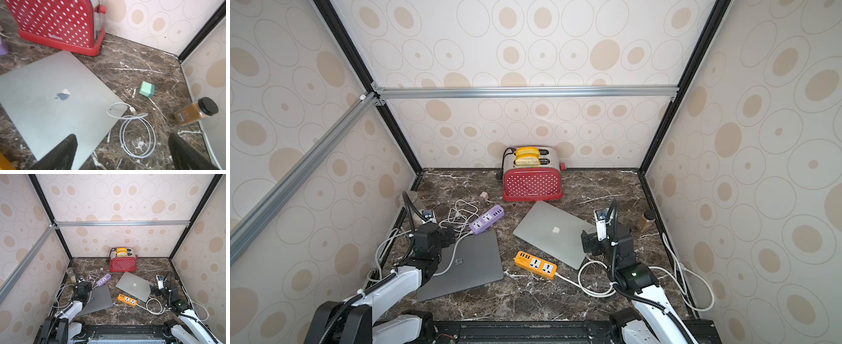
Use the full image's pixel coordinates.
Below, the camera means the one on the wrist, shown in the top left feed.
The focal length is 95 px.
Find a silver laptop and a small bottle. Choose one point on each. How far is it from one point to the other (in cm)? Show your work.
Silver laptop: at (46, 95), depth ≈ 24.9 cm
Small bottle: at (195, 111), depth ≈ 24.8 cm
Gap across the image ≈ 39.4 cm
Depth gap = 24.9 - 24.8 = 0.1 cm
Total distance = √(gap across the image² + depth gap²) = √(39.4² + 0.1²) = 39.4 cm
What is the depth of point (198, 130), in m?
0.31
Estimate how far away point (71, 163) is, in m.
0.09
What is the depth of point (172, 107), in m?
0.34
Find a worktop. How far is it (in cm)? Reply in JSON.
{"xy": [134, 66], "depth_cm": 41.0}
